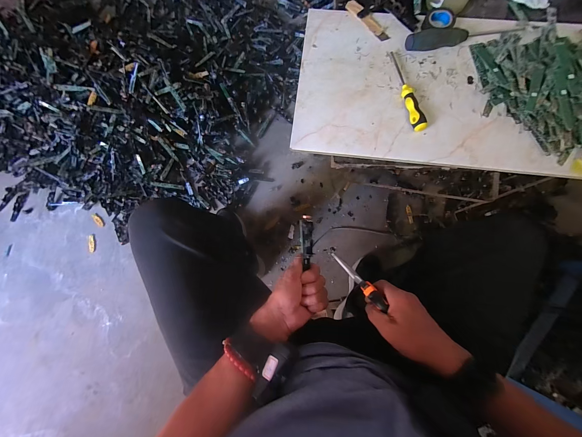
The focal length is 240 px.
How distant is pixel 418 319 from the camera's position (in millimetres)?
312

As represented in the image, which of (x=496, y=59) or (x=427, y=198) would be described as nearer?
(x=496, y=59)

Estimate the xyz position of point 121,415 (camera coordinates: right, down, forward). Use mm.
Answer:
(-492, 574, 713)

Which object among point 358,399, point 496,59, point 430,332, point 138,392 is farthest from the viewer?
point 138,392

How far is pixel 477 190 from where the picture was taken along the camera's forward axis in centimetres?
76.1

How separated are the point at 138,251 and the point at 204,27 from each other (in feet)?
3.129

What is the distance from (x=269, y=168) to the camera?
0.862 metres

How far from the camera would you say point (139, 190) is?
83.0 cm

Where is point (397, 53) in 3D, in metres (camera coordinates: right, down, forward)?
(0.190, -0.294, 0.436)

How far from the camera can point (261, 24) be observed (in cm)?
90.8

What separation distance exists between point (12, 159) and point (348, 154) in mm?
1157

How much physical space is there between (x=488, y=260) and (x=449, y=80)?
309 millimetres

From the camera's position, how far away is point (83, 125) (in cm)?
75.8

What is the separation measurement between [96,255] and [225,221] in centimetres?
48.7

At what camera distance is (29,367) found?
754 millimetres

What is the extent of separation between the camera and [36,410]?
72.3 centimetres

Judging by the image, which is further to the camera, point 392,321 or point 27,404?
point 27,404

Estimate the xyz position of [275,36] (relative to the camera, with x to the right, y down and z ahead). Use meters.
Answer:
(-0.060, -0.685, 0.921)

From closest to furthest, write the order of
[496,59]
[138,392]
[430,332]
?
[430,332] < [496,59] < [138,392]

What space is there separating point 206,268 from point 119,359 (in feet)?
1.835

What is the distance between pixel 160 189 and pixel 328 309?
664 mm

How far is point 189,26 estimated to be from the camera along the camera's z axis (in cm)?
90.1

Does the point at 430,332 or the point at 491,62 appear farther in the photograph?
the point at 491,62
